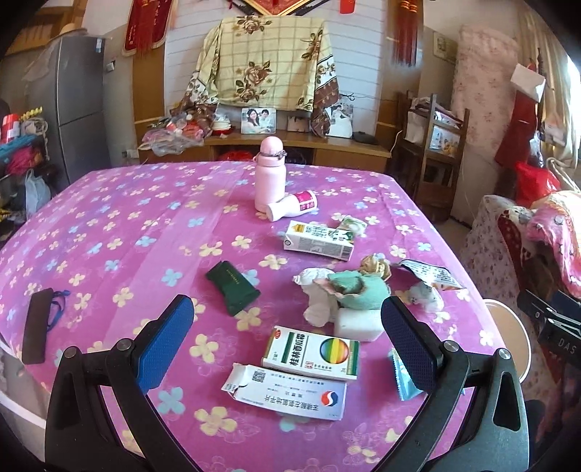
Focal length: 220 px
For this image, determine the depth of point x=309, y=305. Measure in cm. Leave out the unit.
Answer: 29.0
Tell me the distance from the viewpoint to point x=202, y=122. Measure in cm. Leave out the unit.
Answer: 131.9
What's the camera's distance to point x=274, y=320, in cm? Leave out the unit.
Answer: 28.3
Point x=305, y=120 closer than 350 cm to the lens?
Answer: Yes.
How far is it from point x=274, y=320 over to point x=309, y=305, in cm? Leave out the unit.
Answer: 5.1
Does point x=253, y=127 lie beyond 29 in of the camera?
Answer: Yes.
